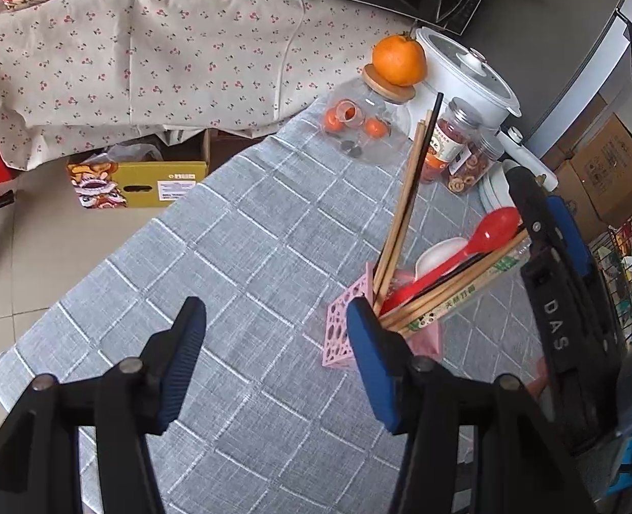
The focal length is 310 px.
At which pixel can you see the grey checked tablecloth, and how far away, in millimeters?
(238, 262), 321 millimeters

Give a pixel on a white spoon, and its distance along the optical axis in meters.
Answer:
(439,254), 0.241 meters

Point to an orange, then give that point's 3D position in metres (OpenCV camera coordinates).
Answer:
(399, 58), at (0.116, -0.249, 0.334)

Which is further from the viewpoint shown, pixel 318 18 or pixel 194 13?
pixel 318 18

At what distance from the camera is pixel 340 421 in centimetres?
28.4

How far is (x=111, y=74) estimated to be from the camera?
1.185ft

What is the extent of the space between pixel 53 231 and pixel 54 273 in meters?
0.097

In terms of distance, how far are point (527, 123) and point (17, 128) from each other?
1.176 m

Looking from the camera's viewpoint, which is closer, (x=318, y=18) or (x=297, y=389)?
(x=297, y=389)

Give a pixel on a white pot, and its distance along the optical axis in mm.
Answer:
(467, 73), 403 mm

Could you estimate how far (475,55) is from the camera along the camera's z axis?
41.9cm

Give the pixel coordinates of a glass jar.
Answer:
(366, 129)

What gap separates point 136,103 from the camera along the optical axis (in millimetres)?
427

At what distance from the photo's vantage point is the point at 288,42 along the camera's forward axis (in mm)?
489

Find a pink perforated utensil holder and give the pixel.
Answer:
[340,333]

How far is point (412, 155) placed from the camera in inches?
7.24

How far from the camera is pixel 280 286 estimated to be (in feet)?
1.072

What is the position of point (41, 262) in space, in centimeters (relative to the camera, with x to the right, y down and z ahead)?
(-53.2, 2.7, 43.9)

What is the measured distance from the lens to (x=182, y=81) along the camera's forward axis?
450 millimetres

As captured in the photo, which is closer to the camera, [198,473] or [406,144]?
[198,473]

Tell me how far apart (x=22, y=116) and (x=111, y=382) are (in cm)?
56.6

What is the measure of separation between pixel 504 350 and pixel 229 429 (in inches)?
15.69

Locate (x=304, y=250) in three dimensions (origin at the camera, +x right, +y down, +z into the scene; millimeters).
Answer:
(-13, -7, 357)
